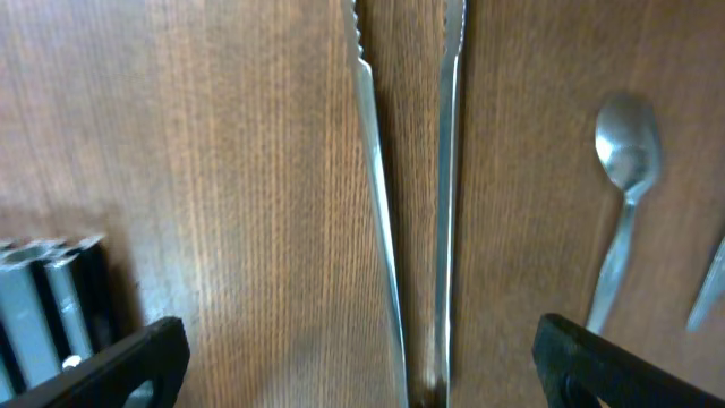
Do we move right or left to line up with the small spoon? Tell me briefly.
Going by the photo, right.
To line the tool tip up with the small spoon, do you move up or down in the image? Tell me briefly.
Direction: up.
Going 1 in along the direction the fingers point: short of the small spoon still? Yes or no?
Yes
